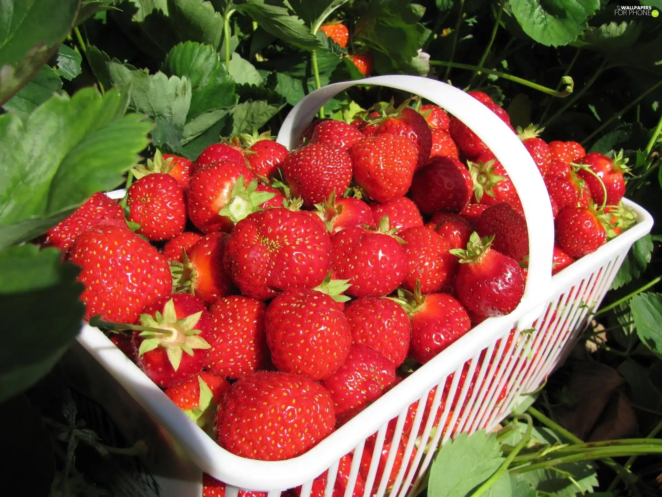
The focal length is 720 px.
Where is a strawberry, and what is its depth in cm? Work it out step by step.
Pixel: (273, 416)
Endpoints: (215, 425), (331, 408)
Size in the image = √((331 − 215)² + (425 − 408)²) = 117 px
Physical size ≈ 4.1 cm
Distance from the camera = focal length × physical size ÷ size in the image = 720 × 4.1 ÷ 117 = 25.2 cm
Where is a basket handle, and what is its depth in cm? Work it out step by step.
Pixel: (496, 144)
Endpoints: (335, 83), (553, 232)
Size in the image = √((553 − 335)² + (232 − 83)²) = 264 px
Physical size ≈ 11.2 cm
Distance from the camera = focal length × physical size ÷ size in the image = 720 × 11.2 ÷ 264 = 30.5 cm
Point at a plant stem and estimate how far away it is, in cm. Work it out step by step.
Pixel: (508, 77)
Endpoints: (431, 60), (570, 93)
Size in the image = √((570 − 431)² + (93 − 60)²) = 143 px
Physical size ≈ 8.6 cm
Distance from the camera = focal length × physical size ÷ size in the image = 720 × 8.6 ÷ 143 = 43.3 cm
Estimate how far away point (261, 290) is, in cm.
29.7
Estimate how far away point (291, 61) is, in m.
0.458
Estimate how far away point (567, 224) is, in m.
0.380
